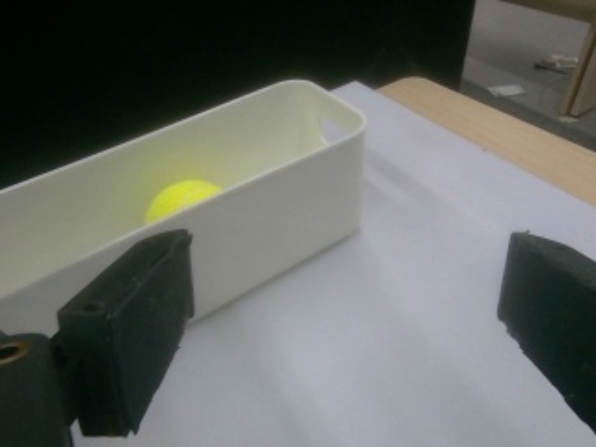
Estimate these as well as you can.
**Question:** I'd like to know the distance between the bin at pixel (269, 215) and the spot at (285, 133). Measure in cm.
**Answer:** About 11.0 centimetres apart.

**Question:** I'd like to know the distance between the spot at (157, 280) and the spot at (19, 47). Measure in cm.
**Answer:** About 106.2 centimetres apart.

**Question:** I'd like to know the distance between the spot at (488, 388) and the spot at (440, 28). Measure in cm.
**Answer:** About 137.6 centimetres apart.

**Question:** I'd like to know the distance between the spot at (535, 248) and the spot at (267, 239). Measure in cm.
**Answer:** About 19.3 centimetres apart.

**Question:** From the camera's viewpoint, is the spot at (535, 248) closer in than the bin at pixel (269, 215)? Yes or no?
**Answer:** Yes

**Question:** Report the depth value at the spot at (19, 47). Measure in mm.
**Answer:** The spot at (19, 47) sits about 883 millimetres away.

